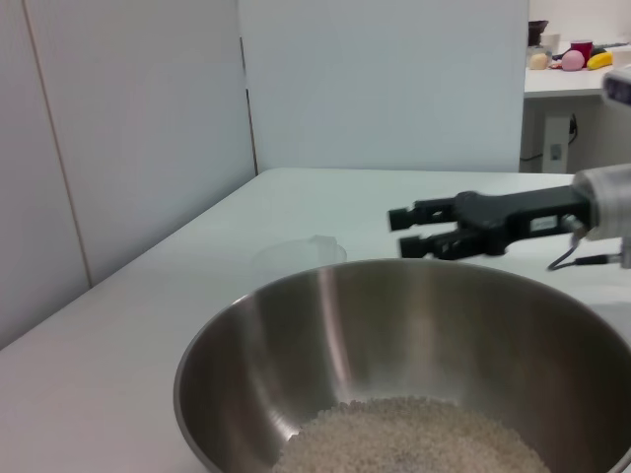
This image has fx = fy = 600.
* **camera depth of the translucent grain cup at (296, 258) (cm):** 60.2
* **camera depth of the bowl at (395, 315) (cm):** 40.4
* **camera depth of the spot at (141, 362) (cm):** 47.1
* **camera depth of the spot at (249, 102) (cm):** 91.6
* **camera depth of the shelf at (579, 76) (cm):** 171.5
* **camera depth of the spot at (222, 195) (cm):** 85.9
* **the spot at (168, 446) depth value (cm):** 37.9
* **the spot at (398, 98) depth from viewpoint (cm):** 84.2
